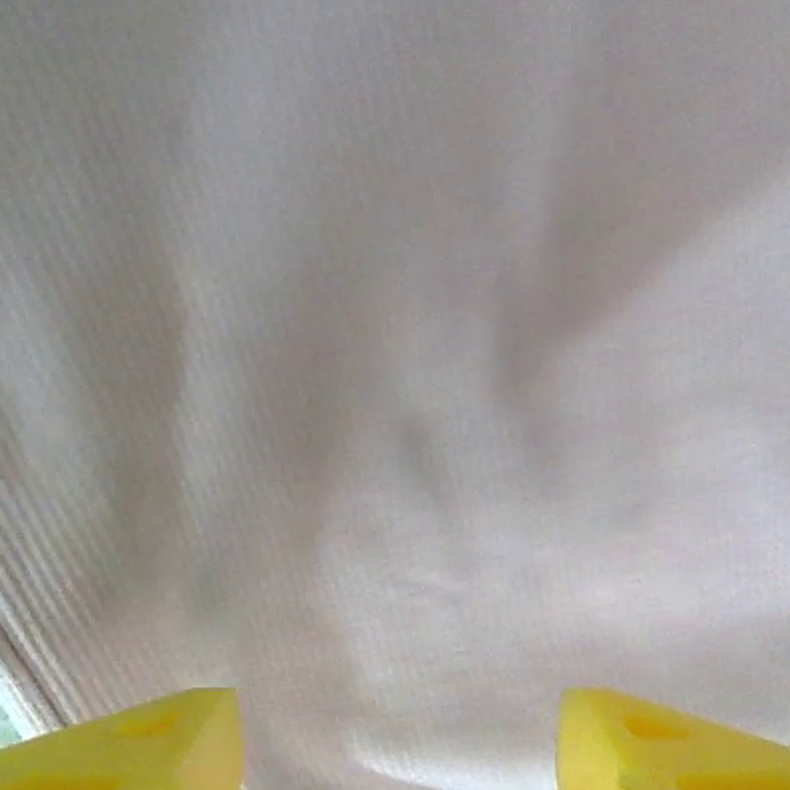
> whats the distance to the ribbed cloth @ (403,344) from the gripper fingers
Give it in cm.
About 4.8 centimetres.
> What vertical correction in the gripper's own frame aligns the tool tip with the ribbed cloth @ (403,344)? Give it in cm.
Up by 3.8 centimetres.
